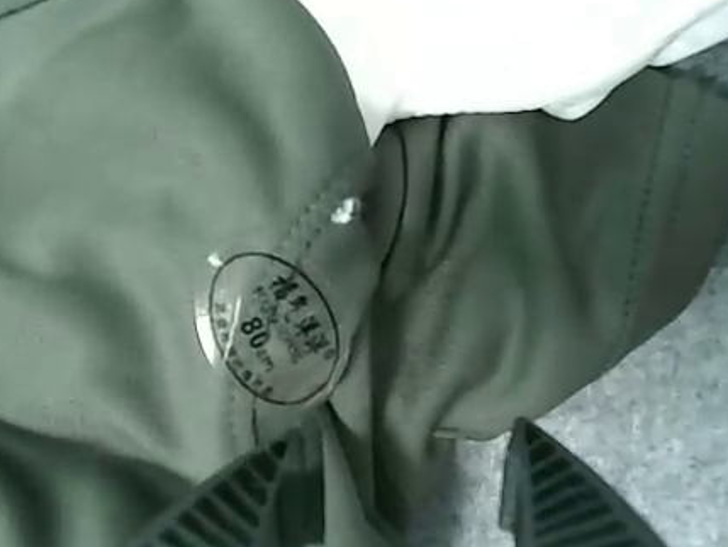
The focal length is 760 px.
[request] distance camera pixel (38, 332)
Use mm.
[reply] 138 mm
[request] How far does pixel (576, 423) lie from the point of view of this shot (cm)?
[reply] 18.4 cm
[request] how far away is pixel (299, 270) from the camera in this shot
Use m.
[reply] 0.137 m
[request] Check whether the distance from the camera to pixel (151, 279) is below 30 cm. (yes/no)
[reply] yes
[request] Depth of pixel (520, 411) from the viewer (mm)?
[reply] 172 mm
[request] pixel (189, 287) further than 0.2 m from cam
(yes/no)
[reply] no
